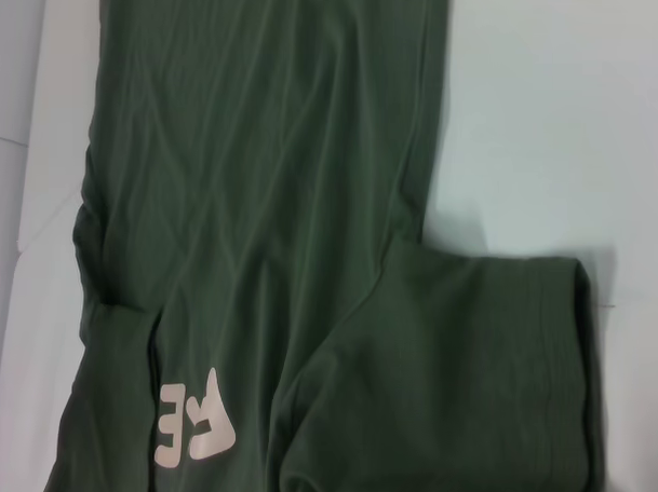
1. What's the camera's distance to the surface at (35, 244)?
33.6 inches from the camera.
2. Depth check: which is nearer the camera, the shirt near (271, 200) or the surface at (80, 111)?
The closer one is the shirt near (271, 200).
3. What is the depth value of the surface at (48, 409)?
Depth: 26.4 inches.
